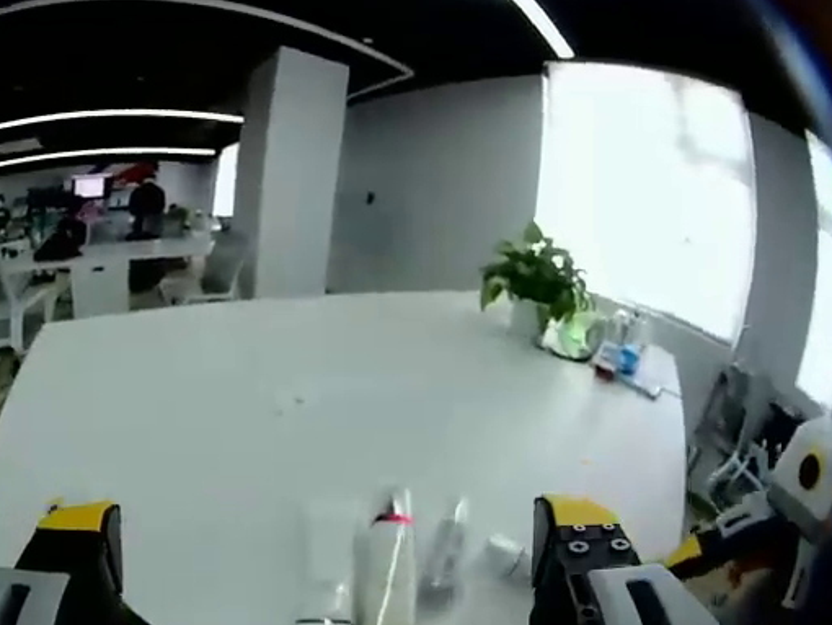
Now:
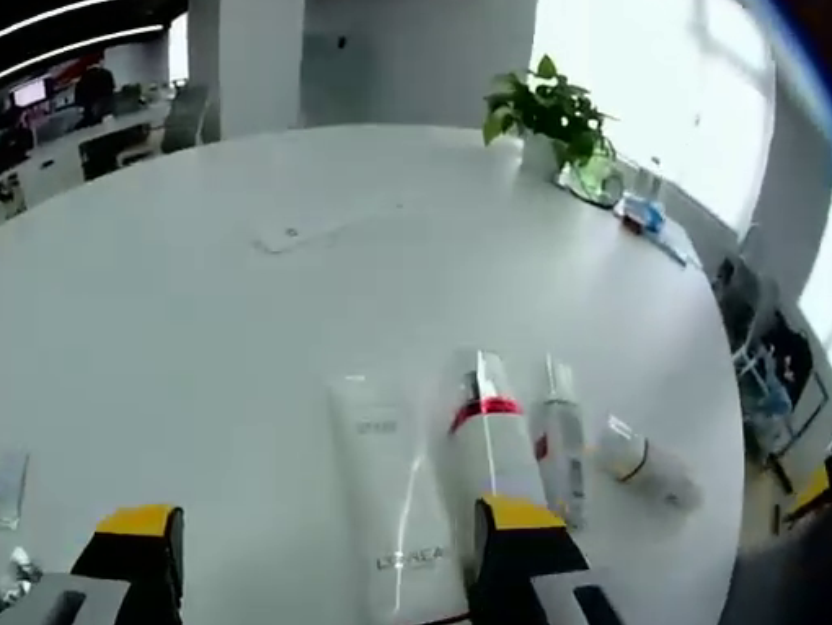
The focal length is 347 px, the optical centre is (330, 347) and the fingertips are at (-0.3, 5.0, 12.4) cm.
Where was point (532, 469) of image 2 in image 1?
[410, 557]
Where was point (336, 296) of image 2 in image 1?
[322, 446]
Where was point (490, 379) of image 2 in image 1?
[401, 504]
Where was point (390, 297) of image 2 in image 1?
[359, 451]
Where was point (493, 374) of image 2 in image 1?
[404, 501]
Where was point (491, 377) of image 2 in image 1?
[402, 503]
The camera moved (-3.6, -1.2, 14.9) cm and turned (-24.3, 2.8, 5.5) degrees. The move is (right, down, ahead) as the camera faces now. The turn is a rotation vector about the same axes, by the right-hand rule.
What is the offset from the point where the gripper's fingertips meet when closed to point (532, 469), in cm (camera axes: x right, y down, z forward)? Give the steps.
Match in image 1: (410, 557)
Lens distortion: too large to triangulate
Depth by eye ~ 14.2 cm
Right of the camera ~ 10.0 cm
Down from the camera ~ 6.0 cm
Offset = (right, down, depth) - fingertips = (10.0, 6.0, 14.2) - (-0.3, 5.0, 12.4) = (10.3, 1.0, 1.8) cm
Between the fingers? no
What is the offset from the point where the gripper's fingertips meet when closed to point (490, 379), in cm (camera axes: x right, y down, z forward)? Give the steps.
Match in image 1: (401, 504)
Lens distortion: small
Without the rotation = (401, 504) rotated by (24.3, -2.8, -5.5) degrees = (385, 341)
Shift in x = 385 - 490 = -105 px
Pixels from centre = 385 - 330 = 55 px
Depth = (focal length * move right - pixels from centre * move ahead) / shift = (347 * (-3.6) - 55 * 14.9) / (-105) = (-1249.2 - 819.5) / (-105) = -2068.7 / (-105) = 19.7 cm
Right of the camera ~ 9.8 cm
Down from the camera ~ 2.0 cm
Offset = (right, down, depth) - fingertips = (9.8, 2.0, 19.7) - (-0.3, 5.0, 12.4) = (10.1, -3.0, 7.3) cm
Between the fingers? no
